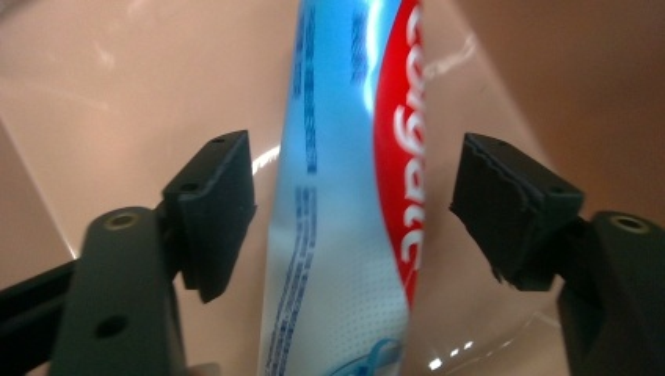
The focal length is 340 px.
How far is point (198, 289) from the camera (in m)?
0.087
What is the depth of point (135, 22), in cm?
13.5
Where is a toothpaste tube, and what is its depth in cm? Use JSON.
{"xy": [345, 238], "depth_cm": 9.3}
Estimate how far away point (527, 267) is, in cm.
8.0
